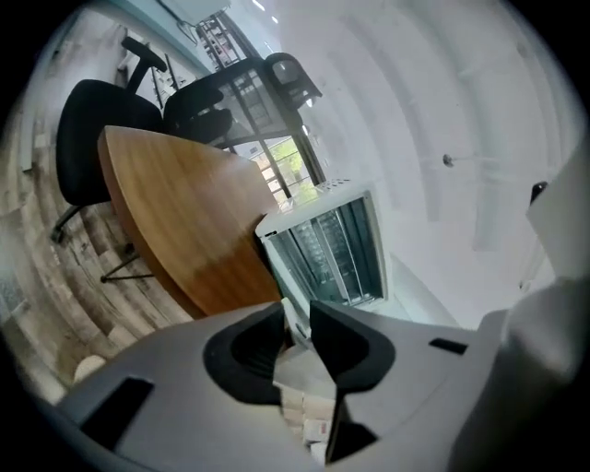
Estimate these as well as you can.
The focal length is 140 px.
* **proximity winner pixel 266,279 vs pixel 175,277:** Pixel 175,277.
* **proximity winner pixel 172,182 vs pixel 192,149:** Pixel 172,182.
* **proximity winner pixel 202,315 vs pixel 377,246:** Pixel 202,315.
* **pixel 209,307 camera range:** 0.130 metres.
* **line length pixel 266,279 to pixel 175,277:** 0.190 metres.
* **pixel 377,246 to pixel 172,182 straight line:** 0.371 metres.
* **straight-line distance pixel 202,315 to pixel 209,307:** 0.012 metres.
